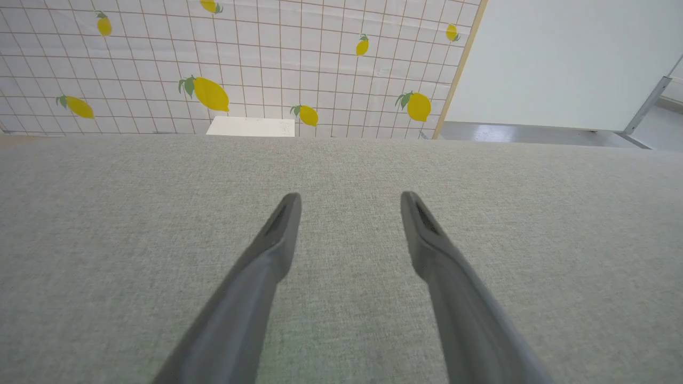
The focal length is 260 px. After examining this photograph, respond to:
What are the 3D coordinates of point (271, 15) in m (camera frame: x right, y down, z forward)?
(-0.155, -0.382, 0.592)

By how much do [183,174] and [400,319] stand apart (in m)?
0.181

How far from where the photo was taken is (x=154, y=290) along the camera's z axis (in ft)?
0.409

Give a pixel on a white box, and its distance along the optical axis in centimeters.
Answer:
[251, 127], 70.4 centimeters

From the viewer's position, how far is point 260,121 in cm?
73.2

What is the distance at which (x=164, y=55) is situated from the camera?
0.609 m

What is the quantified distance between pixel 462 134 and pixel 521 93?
266 millimetres

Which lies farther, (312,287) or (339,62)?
(339,62)

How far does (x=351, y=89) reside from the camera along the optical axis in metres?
0.726

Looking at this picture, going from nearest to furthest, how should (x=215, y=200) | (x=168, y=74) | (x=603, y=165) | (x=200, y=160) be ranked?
(x=215, y=200), (x=200, y=160), (x=603, y=165), (x=168, y=74)

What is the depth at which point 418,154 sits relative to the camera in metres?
0.258

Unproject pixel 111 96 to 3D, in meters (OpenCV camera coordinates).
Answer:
(-0.581, -0.220, 0.648)

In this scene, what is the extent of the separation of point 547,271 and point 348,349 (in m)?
0.131

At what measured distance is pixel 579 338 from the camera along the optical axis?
12.2 cm

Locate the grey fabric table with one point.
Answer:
(341,170)

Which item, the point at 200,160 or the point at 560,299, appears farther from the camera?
the point at 200,160

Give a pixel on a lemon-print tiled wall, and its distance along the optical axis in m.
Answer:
(213, 64), 0.637 m

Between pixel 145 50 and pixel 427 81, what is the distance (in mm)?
716

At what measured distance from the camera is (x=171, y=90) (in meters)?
0.662

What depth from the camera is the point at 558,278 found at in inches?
5.90
